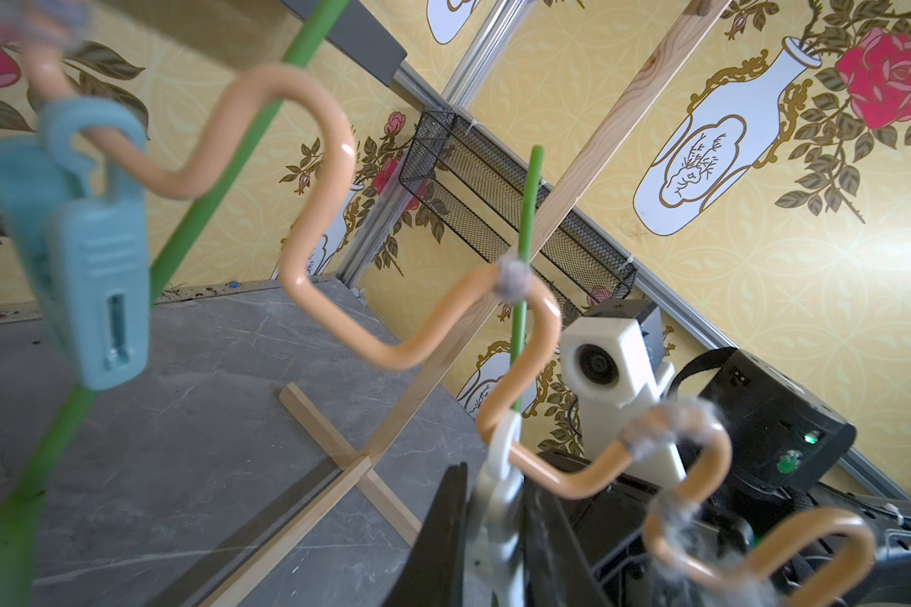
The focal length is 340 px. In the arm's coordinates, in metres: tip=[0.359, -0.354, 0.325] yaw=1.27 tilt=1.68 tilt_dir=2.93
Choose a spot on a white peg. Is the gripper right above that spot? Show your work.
White peg: at (496, 531)
Going straight down, the gripper lands at: (489, 485)
Gap right in the image ~ -0.001 m
Gap up in the image ~ -0.016 m
Image right, in the arm's axes = (cos(yaw), sin(yaw)) = (cos(1.27), sin(1.27)) = (0.296, 0.955)
Image up, in the arm's axes = (-sin(yaw), cos(yaw)) = (-0.955, 0.296)
Move = gap right * image right + gap up * image up = -0.001 * (0.296, 0.955) + (-0.016) * (-0.955, 0.296) = (0.015, -0.006) m
Goal = tip + move = (0.359, -0.354) + (0.015, -0.006) = (0.374, -0.360) m
Distance to move = sqrt(0.015**2 + (-0.006)**2) = 0.016 m
Lined up (within 0.02 m)? 0.016 < 0.02, so yes
